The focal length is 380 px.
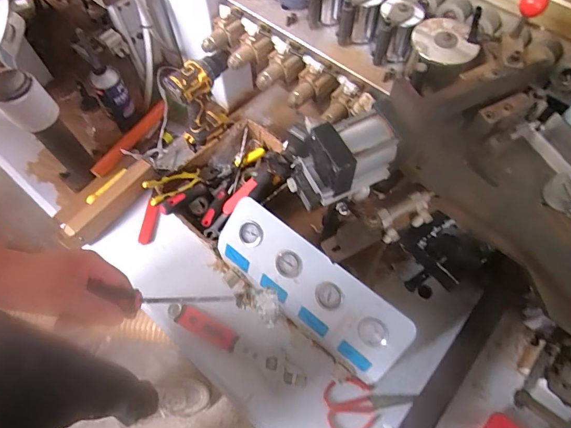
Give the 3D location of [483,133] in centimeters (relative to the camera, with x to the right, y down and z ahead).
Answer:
(28.0, -11.4, 53.7)

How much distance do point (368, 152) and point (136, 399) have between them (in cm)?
87.2

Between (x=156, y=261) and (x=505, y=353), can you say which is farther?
(x=156, y=261)

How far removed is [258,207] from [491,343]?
1.680ft

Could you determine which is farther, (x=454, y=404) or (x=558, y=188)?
(x=454, y=404)

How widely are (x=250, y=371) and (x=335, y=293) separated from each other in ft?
0.767

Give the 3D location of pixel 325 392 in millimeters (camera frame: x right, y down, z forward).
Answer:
(72, 323, 688)

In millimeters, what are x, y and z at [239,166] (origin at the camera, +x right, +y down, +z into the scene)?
(-106, -109, 883)

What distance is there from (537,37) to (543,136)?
0.159 metres

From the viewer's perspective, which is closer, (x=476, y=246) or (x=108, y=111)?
(x=476, y=246)

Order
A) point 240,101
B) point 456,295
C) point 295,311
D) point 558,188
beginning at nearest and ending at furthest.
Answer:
point 558,188, point 295,311, point 456,295, point 240,101

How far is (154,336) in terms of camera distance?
1219mm

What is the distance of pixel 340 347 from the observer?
64.3 cm

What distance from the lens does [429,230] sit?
2.556ft

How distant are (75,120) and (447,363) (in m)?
1.062

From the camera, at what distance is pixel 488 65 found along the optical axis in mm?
496

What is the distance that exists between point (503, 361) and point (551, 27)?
566 millimetres

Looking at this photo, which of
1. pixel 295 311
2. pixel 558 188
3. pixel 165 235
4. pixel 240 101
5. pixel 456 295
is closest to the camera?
pixel 558 188

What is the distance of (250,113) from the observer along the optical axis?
1.007 m

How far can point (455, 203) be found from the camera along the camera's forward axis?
1.741 feet

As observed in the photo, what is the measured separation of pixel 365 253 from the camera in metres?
0.836

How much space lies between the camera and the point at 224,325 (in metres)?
0.756

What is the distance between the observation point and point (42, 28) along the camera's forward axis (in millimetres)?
1100
